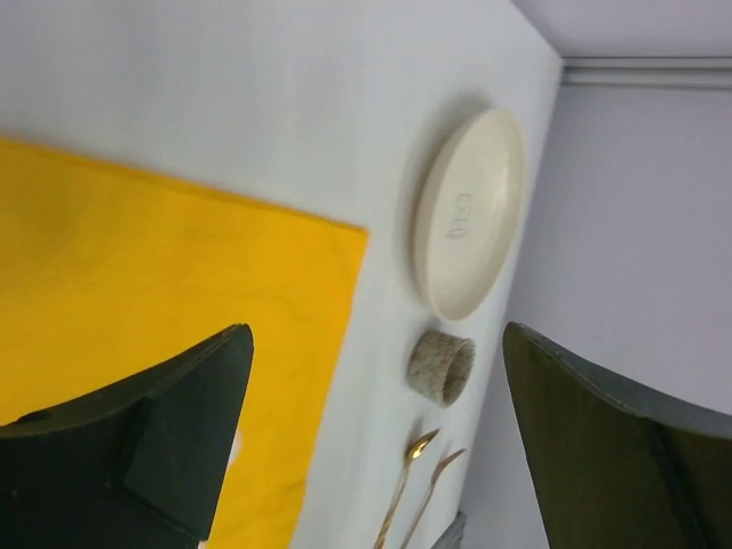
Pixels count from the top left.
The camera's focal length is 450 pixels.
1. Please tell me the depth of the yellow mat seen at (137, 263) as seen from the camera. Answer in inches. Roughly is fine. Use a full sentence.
The distance between the lens and the yellow mat seen at (137, 263) is 7 in.
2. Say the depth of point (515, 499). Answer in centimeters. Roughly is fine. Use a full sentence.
From the lens, point (515, 499) is about 72 cm away.
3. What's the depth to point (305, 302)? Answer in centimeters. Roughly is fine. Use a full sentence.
Relative to the camera, point (305, 302) sits at a depth of 27 cm.
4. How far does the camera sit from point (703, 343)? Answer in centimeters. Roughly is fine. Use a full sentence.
From the viewpoint of this photo, point (703, 343) is 54 cm away.
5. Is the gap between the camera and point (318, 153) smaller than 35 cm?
yes
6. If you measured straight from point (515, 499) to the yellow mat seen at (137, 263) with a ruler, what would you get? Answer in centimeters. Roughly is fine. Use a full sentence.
Point (515, 499) and the yellow mat seen at (137, 263) sit about 73 cm from each other.
